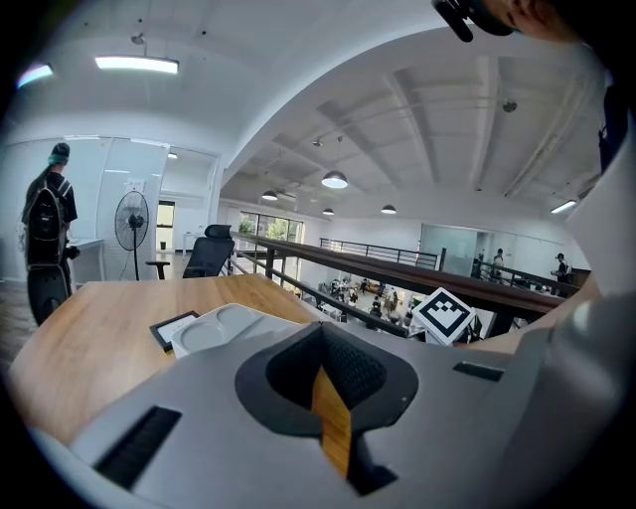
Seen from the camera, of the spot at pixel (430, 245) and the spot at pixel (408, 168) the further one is the spot at pixel (430, 245).
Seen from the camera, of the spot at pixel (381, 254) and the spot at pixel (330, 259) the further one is the spot at pixel (381, 254).
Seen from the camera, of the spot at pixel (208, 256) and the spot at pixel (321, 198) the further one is the spot at pixel (321, 198).
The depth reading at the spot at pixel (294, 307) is 0.57 metres.
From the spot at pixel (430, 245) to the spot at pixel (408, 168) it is 3.21 metres.
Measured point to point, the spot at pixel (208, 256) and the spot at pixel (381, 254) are 6.39 metres apart.
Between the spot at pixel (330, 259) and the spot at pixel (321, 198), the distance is 7.12 metres.
